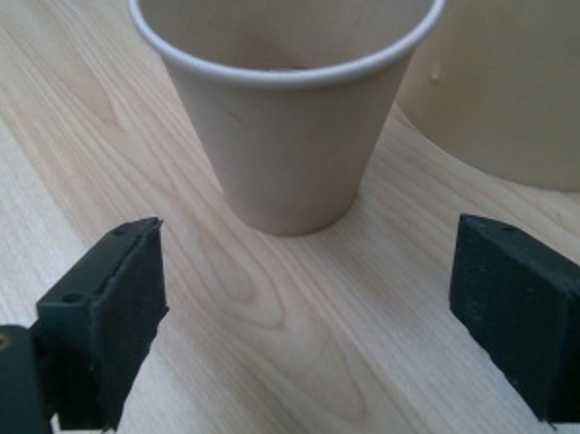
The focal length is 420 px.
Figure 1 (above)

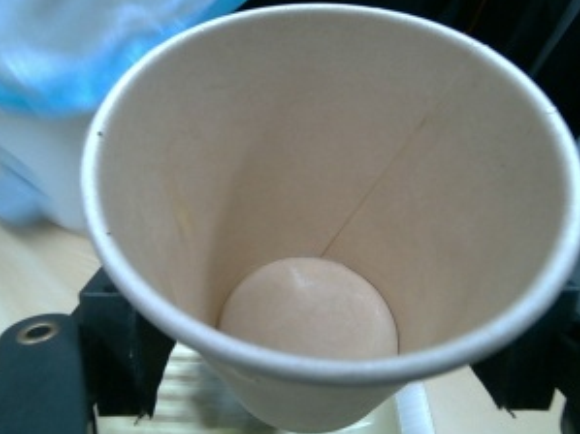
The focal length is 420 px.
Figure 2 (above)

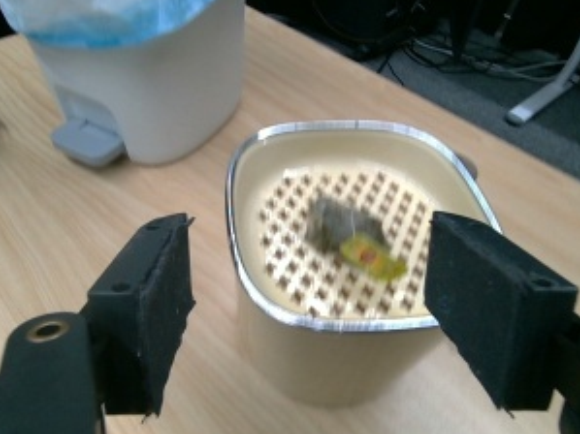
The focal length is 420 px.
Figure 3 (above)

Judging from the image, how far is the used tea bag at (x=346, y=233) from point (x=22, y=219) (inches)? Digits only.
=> 11.6
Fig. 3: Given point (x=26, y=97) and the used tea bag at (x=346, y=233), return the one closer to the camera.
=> used tea bag at (x=346, y=233)
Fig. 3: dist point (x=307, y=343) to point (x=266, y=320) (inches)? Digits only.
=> 0.8
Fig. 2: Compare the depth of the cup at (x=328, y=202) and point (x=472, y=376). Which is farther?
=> point (x=472, y=376)
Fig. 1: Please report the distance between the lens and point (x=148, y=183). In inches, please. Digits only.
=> 6.6
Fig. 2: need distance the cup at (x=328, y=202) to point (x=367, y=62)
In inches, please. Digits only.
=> 2.3
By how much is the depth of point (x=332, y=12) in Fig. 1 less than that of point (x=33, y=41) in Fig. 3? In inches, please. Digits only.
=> 7.7
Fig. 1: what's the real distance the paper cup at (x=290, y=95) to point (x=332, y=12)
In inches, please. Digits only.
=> 2.6
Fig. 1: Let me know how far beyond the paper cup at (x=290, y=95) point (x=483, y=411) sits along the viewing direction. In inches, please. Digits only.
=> 1.6
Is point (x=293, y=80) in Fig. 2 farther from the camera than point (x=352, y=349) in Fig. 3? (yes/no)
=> No
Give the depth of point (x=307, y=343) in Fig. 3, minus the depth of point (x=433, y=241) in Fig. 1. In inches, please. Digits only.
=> 1.6
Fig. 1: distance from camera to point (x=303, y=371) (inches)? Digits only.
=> 5.2
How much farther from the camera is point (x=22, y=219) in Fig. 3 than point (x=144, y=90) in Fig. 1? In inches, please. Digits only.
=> 6.5
